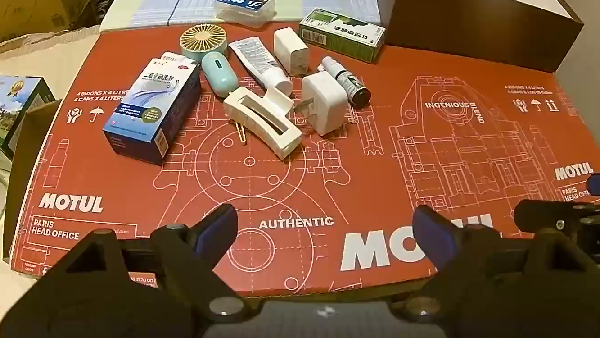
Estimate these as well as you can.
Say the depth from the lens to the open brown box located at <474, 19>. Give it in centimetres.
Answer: Roughly 44.5 centimetres from the viewpoint.
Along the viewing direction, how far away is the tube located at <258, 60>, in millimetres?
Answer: About 420 millimetres from the camera.
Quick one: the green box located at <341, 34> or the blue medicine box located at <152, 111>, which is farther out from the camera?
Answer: The green box is more distant.
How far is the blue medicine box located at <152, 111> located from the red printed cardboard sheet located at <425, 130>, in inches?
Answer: It's about 12.1 inches.
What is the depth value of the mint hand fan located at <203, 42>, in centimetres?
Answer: Maybe 40.4 centimetres.
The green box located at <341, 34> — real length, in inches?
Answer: Around 4.6 inches long.
